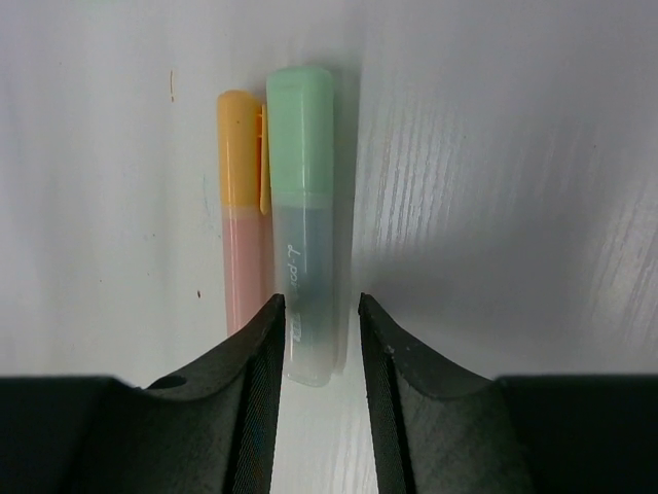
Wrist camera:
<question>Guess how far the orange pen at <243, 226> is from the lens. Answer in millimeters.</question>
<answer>153mm.</answer>
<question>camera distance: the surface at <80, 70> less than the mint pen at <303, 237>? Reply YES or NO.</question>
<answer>NO.</answer>
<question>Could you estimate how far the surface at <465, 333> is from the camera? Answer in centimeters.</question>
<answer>13.6cm.</answer>
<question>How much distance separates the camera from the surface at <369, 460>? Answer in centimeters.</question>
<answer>16.8cm.</answer>
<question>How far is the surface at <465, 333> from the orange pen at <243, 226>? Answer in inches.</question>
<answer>3.5in.</answer>
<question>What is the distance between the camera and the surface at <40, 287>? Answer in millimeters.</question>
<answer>283mm.</answer>
